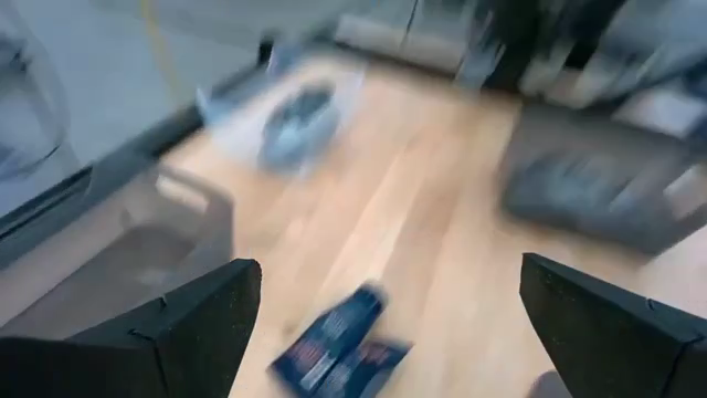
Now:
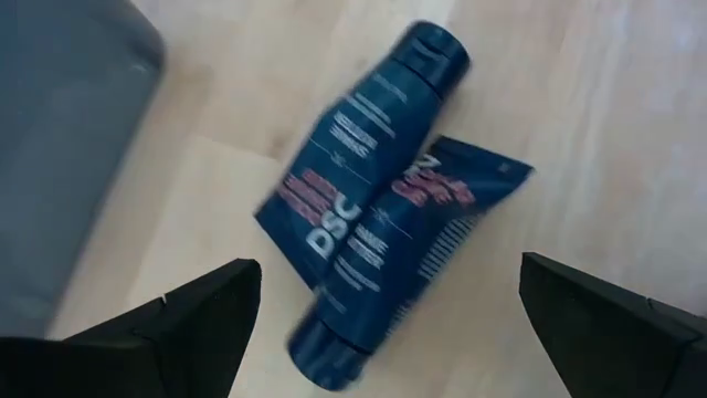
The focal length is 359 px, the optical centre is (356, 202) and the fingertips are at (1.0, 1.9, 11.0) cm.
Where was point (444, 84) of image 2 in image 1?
[378, 307]
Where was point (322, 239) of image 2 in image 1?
[311, 378]
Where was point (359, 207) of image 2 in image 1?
[335, 358]
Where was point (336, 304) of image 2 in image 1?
out of view
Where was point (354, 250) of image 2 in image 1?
[328, 382]
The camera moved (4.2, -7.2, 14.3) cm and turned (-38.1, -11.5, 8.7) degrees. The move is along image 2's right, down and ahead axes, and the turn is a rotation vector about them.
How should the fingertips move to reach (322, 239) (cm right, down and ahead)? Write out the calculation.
Match in image 1: (311, 378)
Lens distortion: small
Without the rotation = (311, 378) rotated by (38.1, 11.5, -8.7) degrees = (394, 125)
Parallax in y = 125 − 239 = -114 px
Pixels from centre = 125 − 202 = -77 px
Depth = (focal length × move down − pixels from centre × move ahead) ÷ parallax = (359 × (-7.2) − (-77) × 14.3) ÷ (-114) = (-2584.8 − (-1101.1)) ÷ (-114) = -1483.7 ÷ (-114) = 13.0 cm
Right of the camera = (x − centre x) × depth ÷ focal length = (322 − 356) × 13.0 ÷ 359 = -1.2 cm
Down from the camera = (y − centre y) × depth ÷ focal length = (239 − 202) × 13.0 ÷ 359 = 1.3 cm
Offset = (right, down, depth) − fingertips = (-1.2, 1.3, 13.0) − (1.0, 1.9, 11.0) = (-2.2, -0.6, 2.0) cm
Between the fingers? no
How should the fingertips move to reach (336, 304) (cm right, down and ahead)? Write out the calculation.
Match in image 1: out of view, so can't triangulate
Depth ≈ 11.6 cm
Right of the camera = (x − centre x) × depth ÷ focal length = (336 − 356) × 11.6 ÷ 359 = -0.6 cm
Down from the camera = (y − centre y) × depth ÷ focal length = (304 − 202) × 11.6 ÷ 359 = 3.3 cm
Offset = (right, down, depth) − fingertips = (-0.6, 3.3, 11.6) − (1.0, 1.9, 11.0) = (-1.6, 1.4, 0.6) cm
Between the fingers? maybe
